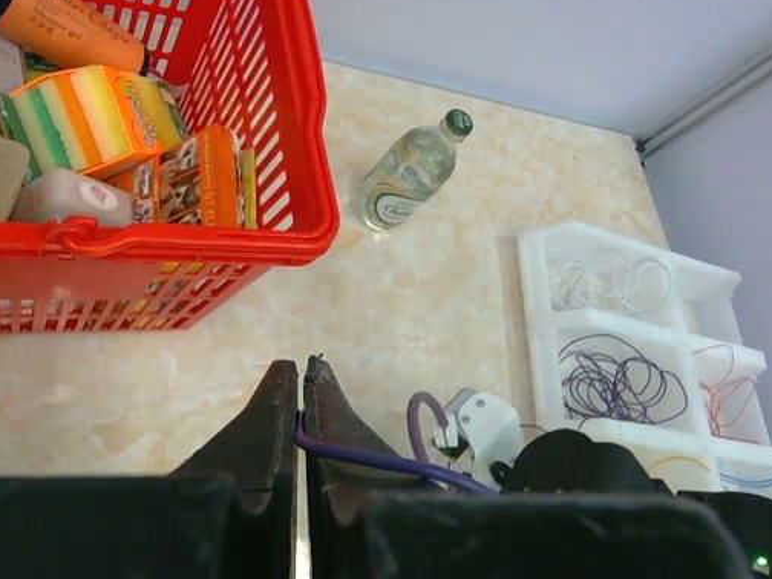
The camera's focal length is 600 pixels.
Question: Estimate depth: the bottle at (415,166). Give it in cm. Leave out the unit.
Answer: 57.9

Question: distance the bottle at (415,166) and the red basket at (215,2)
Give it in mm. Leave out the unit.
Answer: 234

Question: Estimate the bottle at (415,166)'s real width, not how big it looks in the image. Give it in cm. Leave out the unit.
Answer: 6.3

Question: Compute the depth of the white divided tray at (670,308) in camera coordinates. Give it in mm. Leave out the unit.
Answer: 700

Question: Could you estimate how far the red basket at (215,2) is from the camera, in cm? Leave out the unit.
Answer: 50.2

